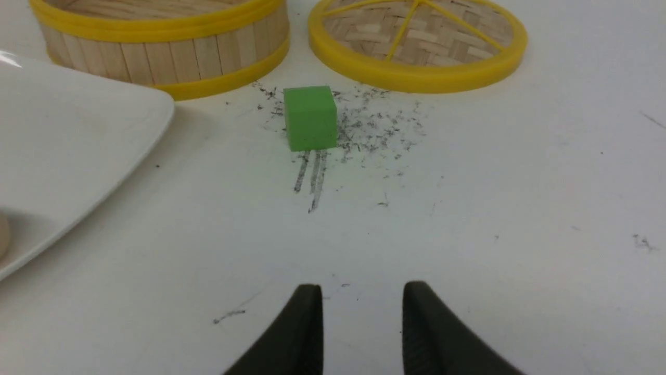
The z-distance from the camera to the spot at pixel (171, 152) is 30.6cm.
The distance between the camera and the spot at pixel (325, 52) comes out to 39.1cm.
Checking the spot at pixel (387, 147) against the spot at pixel (43, 248), the farther from the camera turns out to be the spot at pixel (387, 147).
The photo places the spot at pixel (570, 355) at a depth of 21.8cm.
From the lens, the spot at pixel (170, 349) is about 21.4cm away.
From the viewpoint of this photo, the spot at pixel (16, 169) is 27.9cm away.
Straight-line distance, the spot at pixel (325, 52) to the spot at pixel (16, 169): 23.6cm.
